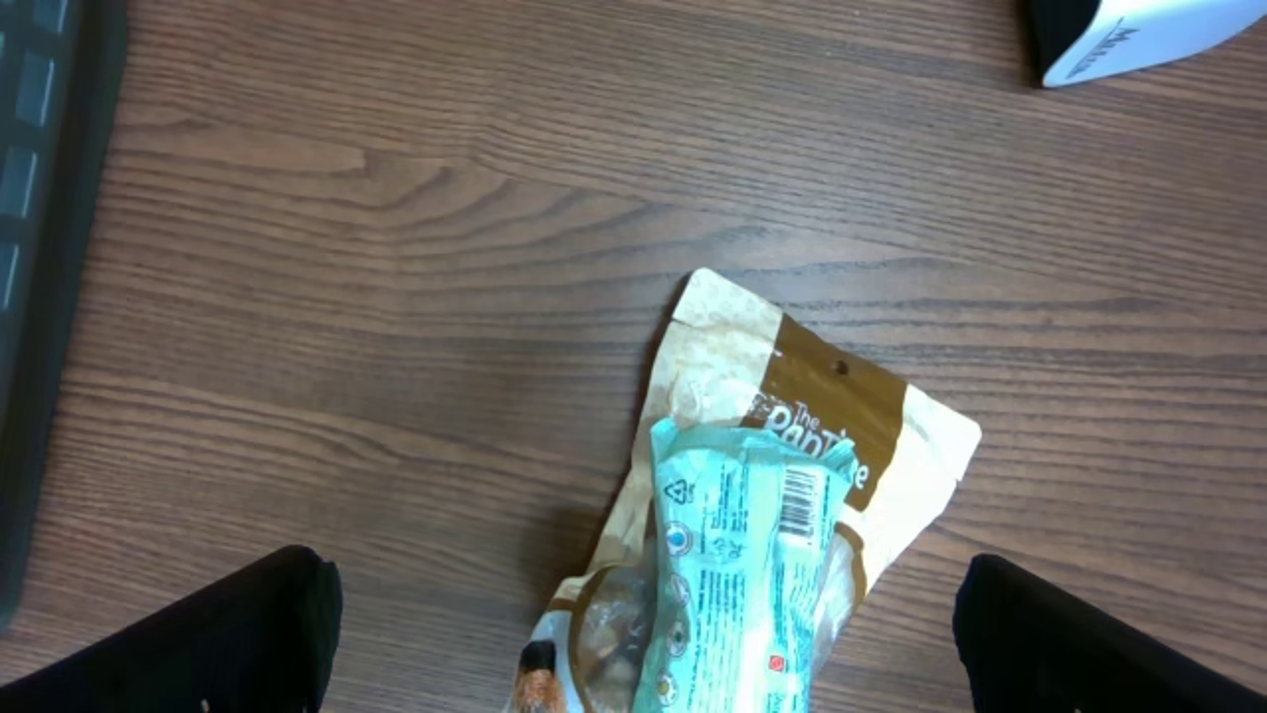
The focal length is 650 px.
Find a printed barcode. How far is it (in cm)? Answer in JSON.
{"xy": [798, 515], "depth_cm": 24.1}
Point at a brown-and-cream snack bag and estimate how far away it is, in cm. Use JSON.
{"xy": [745, 373], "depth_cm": 26.2}
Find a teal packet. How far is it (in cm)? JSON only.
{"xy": [749, 496], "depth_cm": 24.3}
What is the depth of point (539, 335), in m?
0.30
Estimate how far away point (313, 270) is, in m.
0.30
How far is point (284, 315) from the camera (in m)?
0.30
